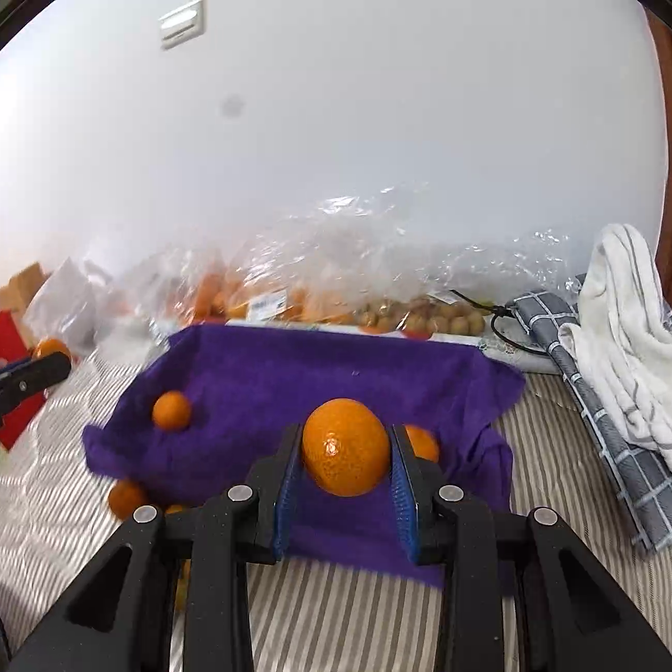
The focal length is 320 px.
**Question:** Would pushing the small orange at column 171, row 411 to the left, as seen from the camera, move it toward the larger orange at column 346, row 451?
**Answer:** no

**Question:** If sunlight bounced off a mirror at the larger orange at column 346, row 451 and landed on the small orange at column 171, row 411, which way in the frame would the reflected light travel, left or right?
**Answer:** left

**Question:** Which would a lidar pulse from the camera bounce back from later: the larger orange at column 346, row 451 or the small orange at column 171, row 411?
**Answer:** the small orange

